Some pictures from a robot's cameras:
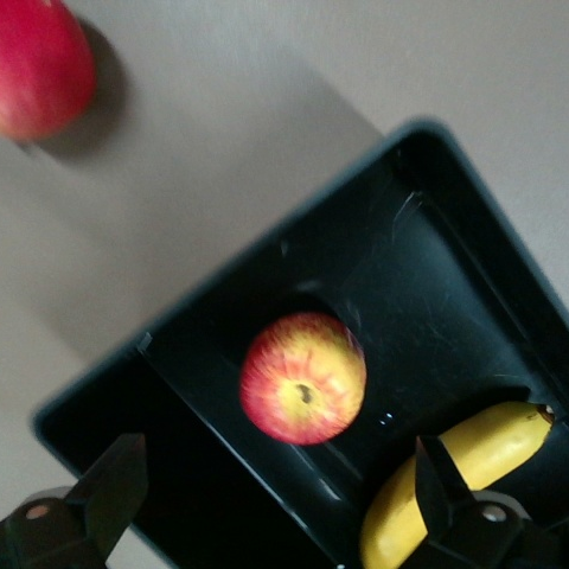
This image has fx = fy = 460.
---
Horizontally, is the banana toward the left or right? right
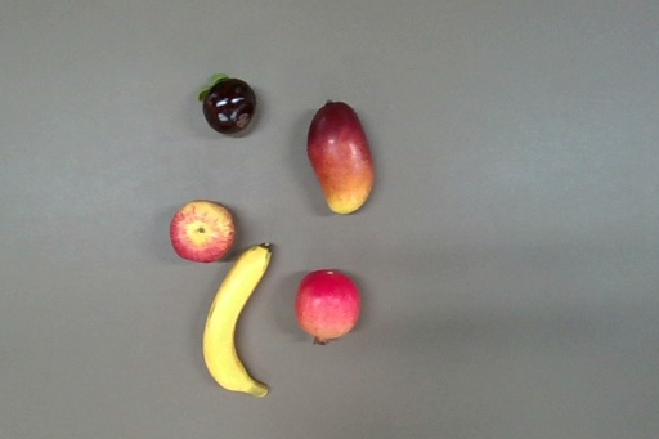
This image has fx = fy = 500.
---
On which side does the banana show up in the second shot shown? left
